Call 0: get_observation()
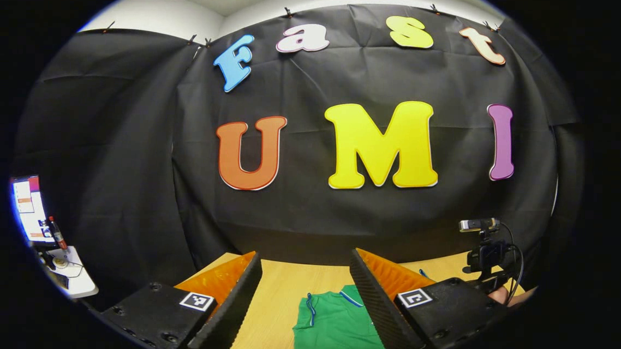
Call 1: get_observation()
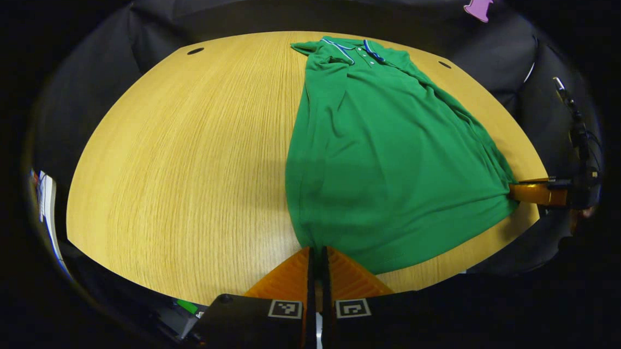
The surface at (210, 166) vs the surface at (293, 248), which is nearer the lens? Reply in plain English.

The closer one is the surface at (293, 248).

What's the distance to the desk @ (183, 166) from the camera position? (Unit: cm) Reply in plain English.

It's roughly 14.9 cm from the lens.

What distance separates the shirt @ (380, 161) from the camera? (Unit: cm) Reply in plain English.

Looks like 17.0 cm.

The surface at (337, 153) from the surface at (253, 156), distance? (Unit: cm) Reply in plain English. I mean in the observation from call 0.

They're about 26.3 cm apart.

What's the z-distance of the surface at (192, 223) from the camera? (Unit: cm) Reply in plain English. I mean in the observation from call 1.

Estimated at 12.7 cm.

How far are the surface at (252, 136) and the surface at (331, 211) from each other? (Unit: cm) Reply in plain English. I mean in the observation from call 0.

Estimated: 36.3 cm.

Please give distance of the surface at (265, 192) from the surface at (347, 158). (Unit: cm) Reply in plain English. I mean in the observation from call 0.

Best guess: 28.2 cm.

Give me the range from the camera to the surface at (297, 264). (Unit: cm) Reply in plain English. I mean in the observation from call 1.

Estimated at 10.5 cm.

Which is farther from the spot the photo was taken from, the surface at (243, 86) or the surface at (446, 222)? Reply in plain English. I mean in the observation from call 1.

That's the surface at (243, 86).

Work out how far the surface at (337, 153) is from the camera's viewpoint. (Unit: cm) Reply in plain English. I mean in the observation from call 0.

Depth: 47.4 cm.

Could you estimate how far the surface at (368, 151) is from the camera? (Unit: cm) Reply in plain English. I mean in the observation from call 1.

17.5 cm or so.

